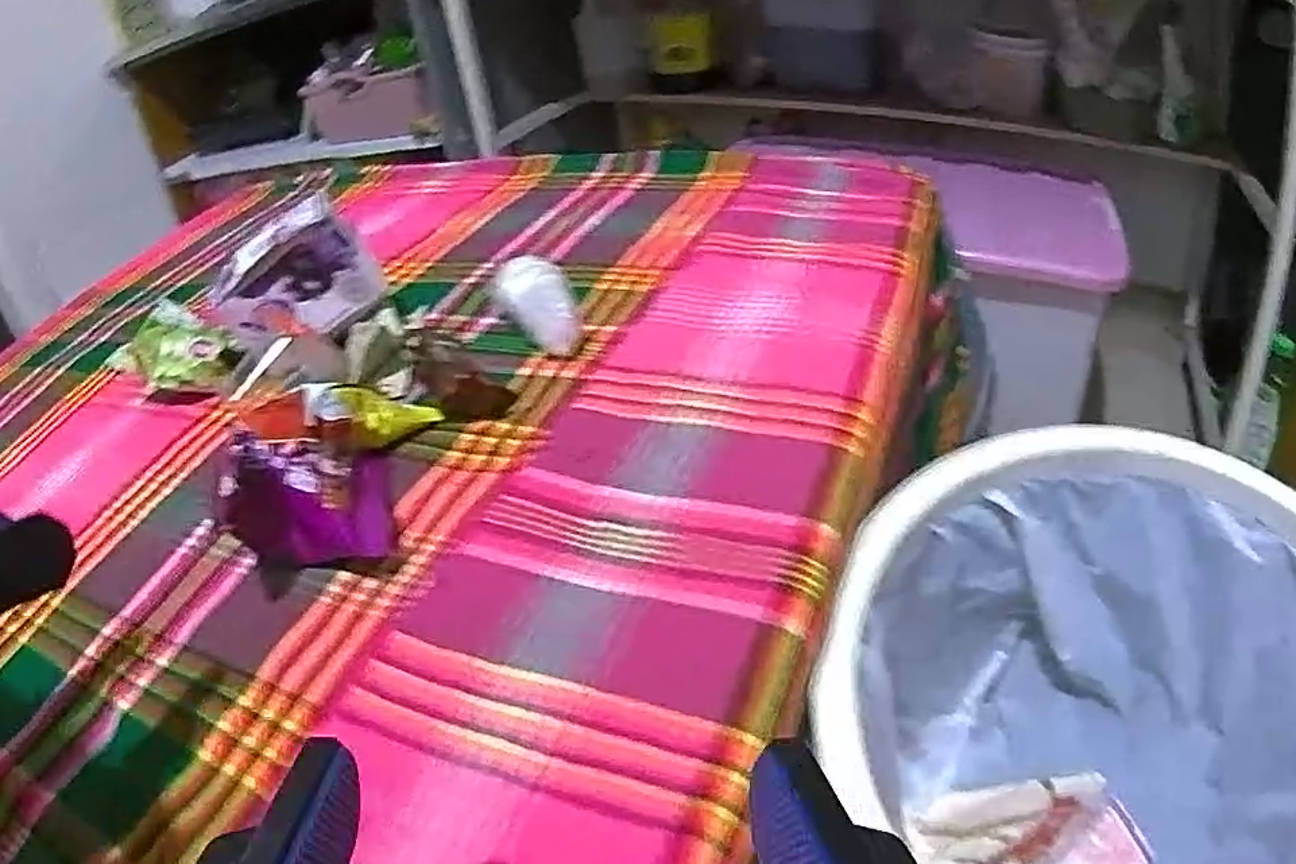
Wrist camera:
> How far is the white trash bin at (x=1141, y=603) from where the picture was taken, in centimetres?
around 28.2 centimetres
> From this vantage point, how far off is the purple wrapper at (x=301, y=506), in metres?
around 0.242 metres
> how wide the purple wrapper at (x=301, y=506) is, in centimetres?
around 3.8 centimetres
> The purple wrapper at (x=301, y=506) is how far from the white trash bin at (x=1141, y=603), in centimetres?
around 32.6 centimetres
